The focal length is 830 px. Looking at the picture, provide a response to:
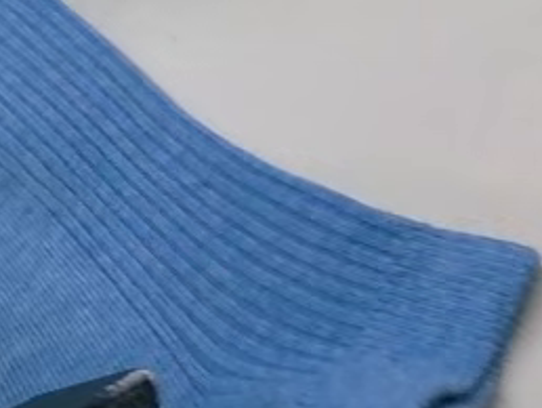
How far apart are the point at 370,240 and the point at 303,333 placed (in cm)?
1.9

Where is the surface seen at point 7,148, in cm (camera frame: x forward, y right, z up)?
(17.9, -5.4, 1.1)

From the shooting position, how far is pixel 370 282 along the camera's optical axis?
133 millimetres

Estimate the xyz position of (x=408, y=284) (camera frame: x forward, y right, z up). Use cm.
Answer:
(13.0, 2.2, -1.3)

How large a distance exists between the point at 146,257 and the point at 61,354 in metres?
0.022

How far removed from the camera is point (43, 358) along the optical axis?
145 mm

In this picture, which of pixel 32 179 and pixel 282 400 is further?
pixel 32 179

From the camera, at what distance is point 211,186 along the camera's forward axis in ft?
0.511

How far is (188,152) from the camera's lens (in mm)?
163

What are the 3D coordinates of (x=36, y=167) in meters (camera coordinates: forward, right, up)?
(0.174, -0.047, 0.007)

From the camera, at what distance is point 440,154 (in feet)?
0.482

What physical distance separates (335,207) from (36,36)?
0.297ft

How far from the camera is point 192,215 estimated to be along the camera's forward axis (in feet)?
0.505

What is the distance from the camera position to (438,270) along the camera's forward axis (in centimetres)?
13.0

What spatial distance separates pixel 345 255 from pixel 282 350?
0.019 meters

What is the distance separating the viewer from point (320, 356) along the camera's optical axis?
12.8 centimetres

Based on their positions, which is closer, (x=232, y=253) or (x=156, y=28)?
(x=232, y=253)

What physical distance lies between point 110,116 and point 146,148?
0.045ft

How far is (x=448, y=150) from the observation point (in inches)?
5.79

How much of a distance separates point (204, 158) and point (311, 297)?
0.039 metres
